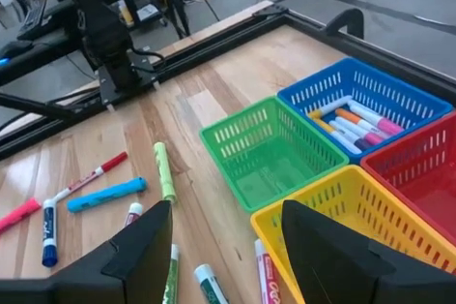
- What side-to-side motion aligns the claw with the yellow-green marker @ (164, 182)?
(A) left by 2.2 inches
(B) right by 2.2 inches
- (A)
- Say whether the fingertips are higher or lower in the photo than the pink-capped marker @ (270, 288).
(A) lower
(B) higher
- (B)
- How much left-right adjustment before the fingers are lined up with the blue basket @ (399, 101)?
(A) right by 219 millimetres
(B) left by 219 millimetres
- (A)
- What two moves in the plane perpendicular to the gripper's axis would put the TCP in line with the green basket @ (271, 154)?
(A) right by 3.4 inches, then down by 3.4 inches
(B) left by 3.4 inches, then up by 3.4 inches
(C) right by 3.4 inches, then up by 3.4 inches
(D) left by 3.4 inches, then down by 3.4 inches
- (A)
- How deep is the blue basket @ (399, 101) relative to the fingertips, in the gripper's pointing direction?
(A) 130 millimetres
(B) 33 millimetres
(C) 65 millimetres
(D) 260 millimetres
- (D)
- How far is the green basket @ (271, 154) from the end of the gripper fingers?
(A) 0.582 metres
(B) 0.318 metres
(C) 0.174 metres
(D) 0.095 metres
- (B)
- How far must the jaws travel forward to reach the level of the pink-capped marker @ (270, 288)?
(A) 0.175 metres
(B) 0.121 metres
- (B)
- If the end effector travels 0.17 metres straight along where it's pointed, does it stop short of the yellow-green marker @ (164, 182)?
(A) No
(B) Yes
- (B)
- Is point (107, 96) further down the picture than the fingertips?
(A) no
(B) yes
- (A)
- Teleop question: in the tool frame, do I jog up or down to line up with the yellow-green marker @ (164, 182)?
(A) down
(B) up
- (A)
